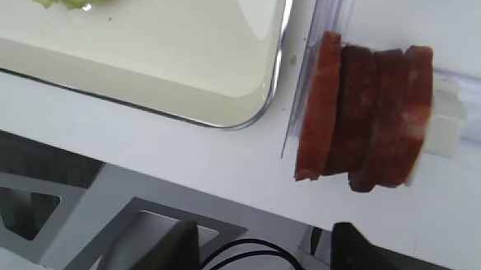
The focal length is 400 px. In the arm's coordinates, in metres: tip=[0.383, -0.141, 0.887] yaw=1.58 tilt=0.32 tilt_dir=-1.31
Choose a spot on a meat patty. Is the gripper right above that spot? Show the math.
Meat patty: pixel (321, 109)
Where the gripper would land: (304, 166)
Offset right in the picture ≈ 0.005 m
Offset up in the picture ≈ 0.027 m
Picture right, in the arm's axes = (cos(yaw), sin(yaw)) = (cos(1.58), sin(1.58)) = (-0.009, 1.000)
Picture up, in the arm's axes = (-sin(yaw), cos(yaw)) = (-1.000, -0.009)
Move = offset right × picture right + offset up × picture up = 0.005 × (-0.009, 1.000) + 0.027 × (-1.000, -0.009) = (-0.027, 0.005) m
Goal = tip + move = (0.383, -0.141) + (-0.027, 0.005) = (0.356, -0.136) m
Length of the move = √((-0.027)² + 0.005²) = 0.027 m
Lined up (within 0.02 m)? 0.027 ≥ 0.02, so no
